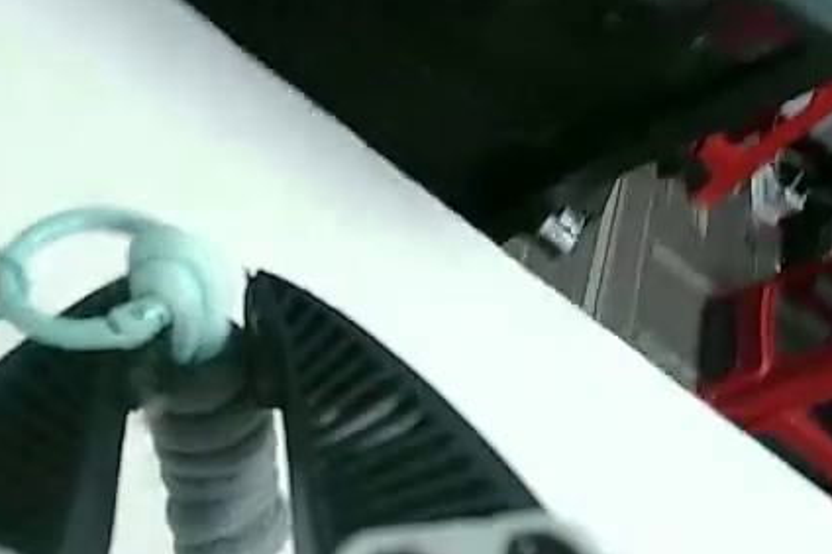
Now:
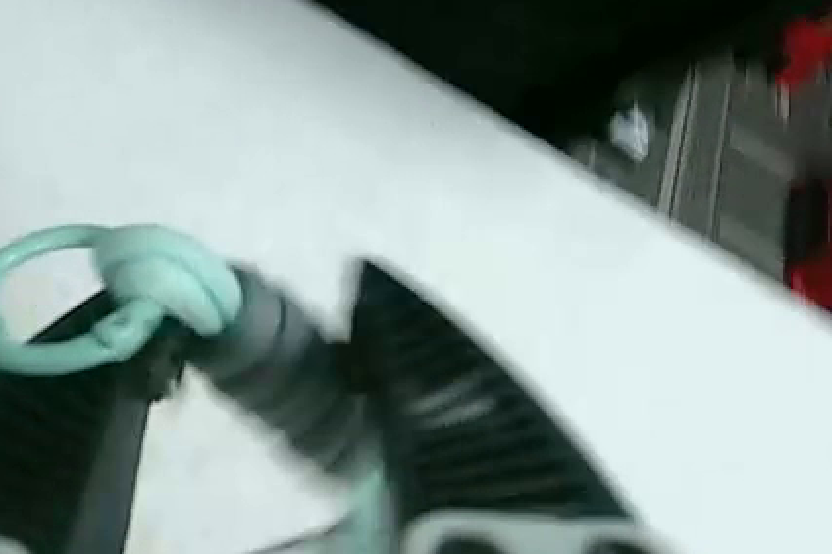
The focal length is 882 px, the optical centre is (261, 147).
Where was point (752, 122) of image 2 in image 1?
[672, 237]
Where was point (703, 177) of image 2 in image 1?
[624, 284]
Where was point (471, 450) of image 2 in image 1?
on the gripper
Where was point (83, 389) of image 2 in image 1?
on the gripper
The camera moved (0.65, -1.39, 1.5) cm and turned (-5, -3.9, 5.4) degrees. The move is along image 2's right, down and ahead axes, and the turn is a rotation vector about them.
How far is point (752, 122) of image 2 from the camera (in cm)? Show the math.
Match in image 1: (672, 237)
Lens distortion: small
With the camera's turn undone = (672, 237) rotated by (5, 3.9, -5.4) degrees = (749, 118)
Shift in y = 118 − 122 = -4 px, too small to triangulate
Depth ≈ 173.6 cm
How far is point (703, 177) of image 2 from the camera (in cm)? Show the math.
Match in image 1: (624, 284)
Lens distortion: small
With the camera's turn undone = (624, 284) rotated by (5, 3.9, -5.4) degrees = (701, 171)
Shift in y = 171 − 177 = -6 px, too small to triangulate
Depth ≈ 160.9 cm
